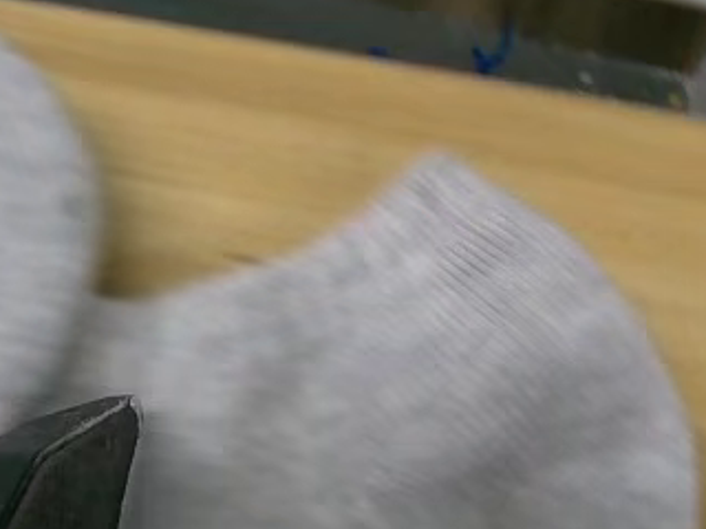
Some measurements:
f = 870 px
Depth check: which is nearer the camera, the grey sock at pixel (389, 461) or pixel (682, 65)?
grey sock at pixel (389, 461)
At what distance from the camera does pixel (272, 263) appear? Measure in cm. Leave out the unit.
12
What depth would a depth sensor at the camera report for pixel (468, 263)? Measure in cm. Leave out the unit.
11
